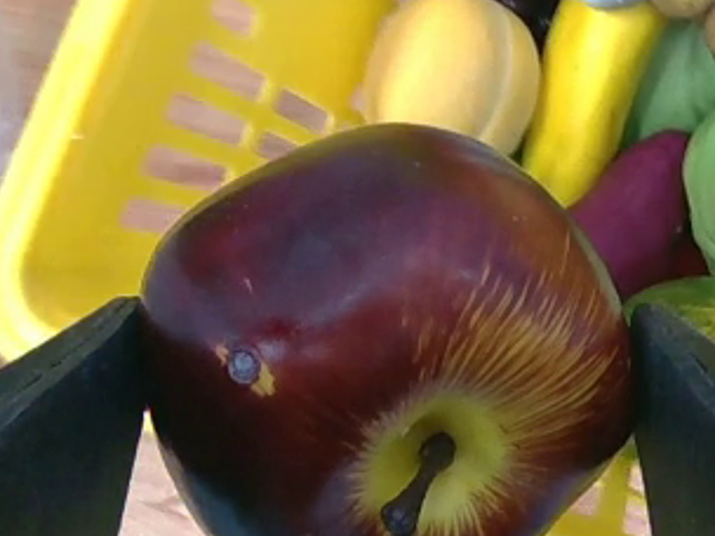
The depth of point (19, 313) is 219 millimetres.
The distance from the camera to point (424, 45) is 296 millimetres.
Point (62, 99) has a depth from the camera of 222 millimetres.
